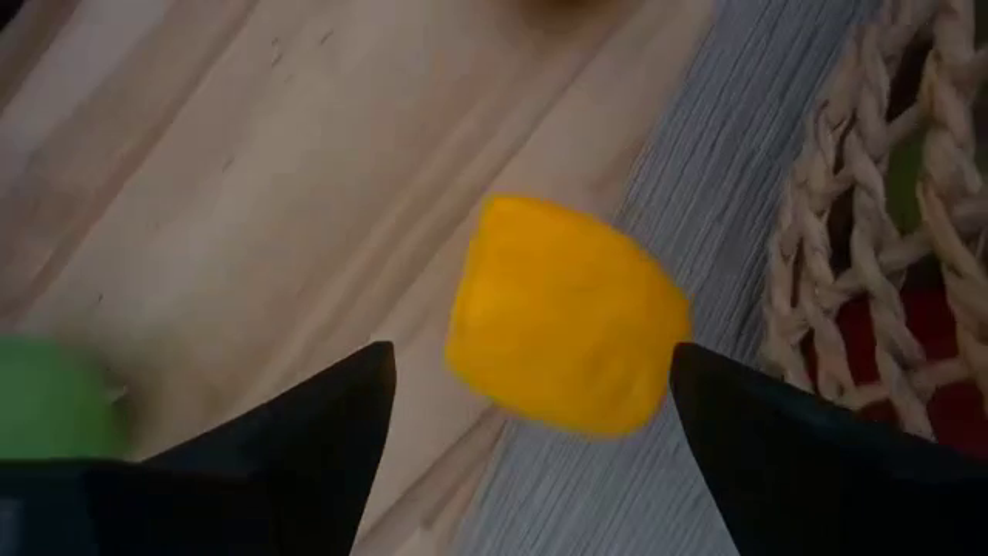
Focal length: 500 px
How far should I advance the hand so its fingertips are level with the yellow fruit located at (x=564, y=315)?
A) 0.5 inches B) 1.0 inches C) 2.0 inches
A) 0.5 inches
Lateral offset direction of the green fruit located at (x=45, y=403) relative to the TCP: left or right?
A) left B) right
A) left
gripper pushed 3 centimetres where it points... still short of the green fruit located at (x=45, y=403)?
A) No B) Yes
B) Yes
